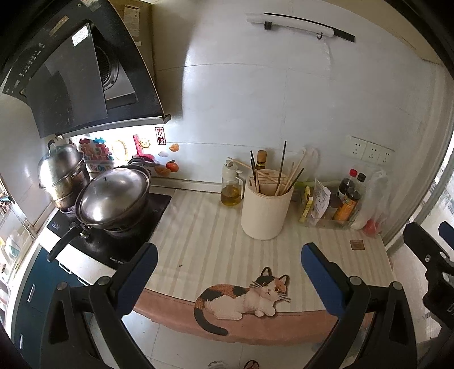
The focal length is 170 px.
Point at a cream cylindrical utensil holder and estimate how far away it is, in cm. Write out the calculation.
Pixel: (264, 213)
Edge pixels: (242, 208), (285, 215)
Span in the image = √((285 - 242)² + (215 - 208)²) = 44 px
Actual span ≈ 13.7 cm
Depth = focal length · actual span / span in the image = 170 · 13.7 / 44 = 52.9 cm
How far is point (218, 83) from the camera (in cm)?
46.6
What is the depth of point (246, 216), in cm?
53.9
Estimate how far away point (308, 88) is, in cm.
42.7
